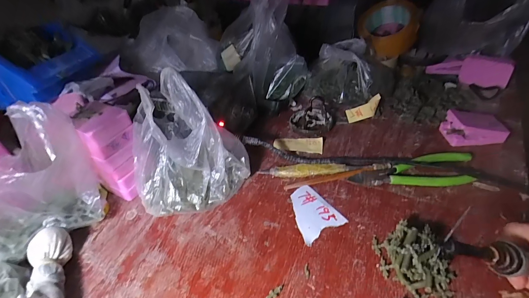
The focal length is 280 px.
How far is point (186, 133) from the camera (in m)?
0.29
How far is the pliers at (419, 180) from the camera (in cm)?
34.4
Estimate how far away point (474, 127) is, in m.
0.36
